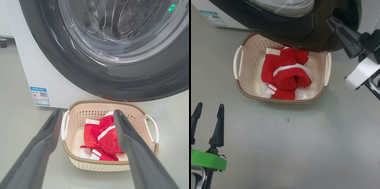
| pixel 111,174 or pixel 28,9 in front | Pixel 28,9. |
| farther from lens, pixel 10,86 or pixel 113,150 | Pixel 10,86. |
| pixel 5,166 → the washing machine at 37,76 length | 31.9 centimeters. |
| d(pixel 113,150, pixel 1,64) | 87.0 centimeters. |
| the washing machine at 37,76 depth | 45.9 centimeters. |
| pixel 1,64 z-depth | 80.4 centimeters. |
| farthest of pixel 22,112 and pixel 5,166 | Pixel 22,112. |
